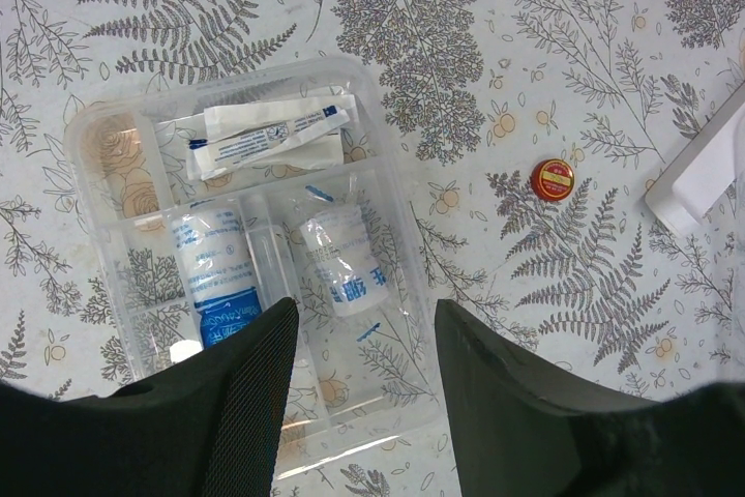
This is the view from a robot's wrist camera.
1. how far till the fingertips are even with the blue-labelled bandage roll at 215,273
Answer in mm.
about 48mm
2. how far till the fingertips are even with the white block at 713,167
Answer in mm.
about 138mm
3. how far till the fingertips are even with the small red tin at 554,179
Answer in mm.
about 128mm
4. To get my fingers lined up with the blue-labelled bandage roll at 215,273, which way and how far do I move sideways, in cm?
left by 7.3cm
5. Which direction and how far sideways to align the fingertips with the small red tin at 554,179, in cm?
right by 11.4cm
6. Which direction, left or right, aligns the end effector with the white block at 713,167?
right
